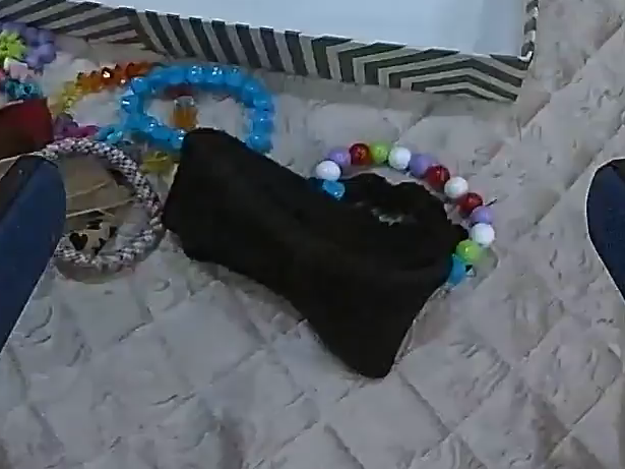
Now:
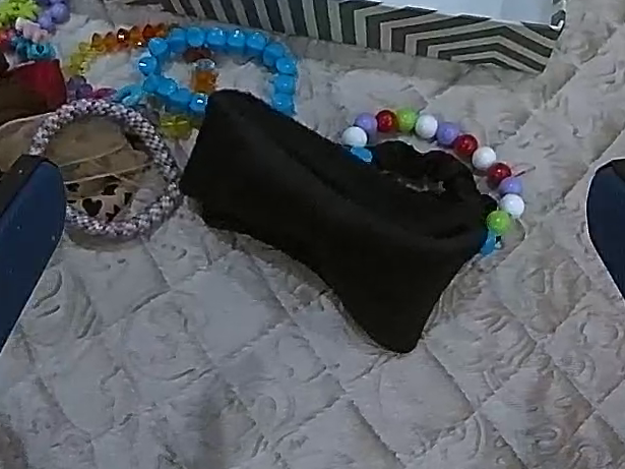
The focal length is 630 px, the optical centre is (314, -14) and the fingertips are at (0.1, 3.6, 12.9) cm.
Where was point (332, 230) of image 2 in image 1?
[307, 261]
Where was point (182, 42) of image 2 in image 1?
[163, 80]
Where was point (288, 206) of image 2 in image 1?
[264, 239]
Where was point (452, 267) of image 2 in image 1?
[423, 296]
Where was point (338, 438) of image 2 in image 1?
[317, 460]
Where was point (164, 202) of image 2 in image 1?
[147, 236]
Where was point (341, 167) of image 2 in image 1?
[315, 201]
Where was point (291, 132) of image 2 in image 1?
[265, 169]
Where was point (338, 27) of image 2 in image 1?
[312, 63]
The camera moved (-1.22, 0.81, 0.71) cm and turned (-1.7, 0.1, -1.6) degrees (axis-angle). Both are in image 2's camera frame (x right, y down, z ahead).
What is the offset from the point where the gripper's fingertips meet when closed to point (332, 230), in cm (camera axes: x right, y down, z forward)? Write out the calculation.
Same point in image 1: (307, 261)
Lens distortion: too large to triangulate
Depth ≈ 18.8 cm
Right of the camera ≈ 0.6 cm
Down from the camera ≈ 7.7 cm
From the fingertips = (right, down, depth) − fingertips = (0.6, 7.7, 18.8) − (0.1, 3.6, 12.9) = (0.5, 4.1, 5.9) cm
Between the fingers? no
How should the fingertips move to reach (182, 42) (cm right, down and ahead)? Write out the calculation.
Same point in image 1: (163, 80)
Lens distortion: too large to triangulate
Depth ≈ 27.6 cm
Right of the camera = (x − centre x) × depth ÷ focal length = (182 − 314) × 27.6 ÷ 630 = -5.8 cm
Down from the camera = (y − centre y) × depth ÷ focal length = (42 − (-14)) × 27.6 ÷ 630 = 2.5 cm
From the fingertips = (right, down, depth) − fingertips = (-5.8, 2.5, 27.6) − (0.1, 3.6, 12.9) = (-5.9, -1.1, 14.7) cm
Between the fingers? no
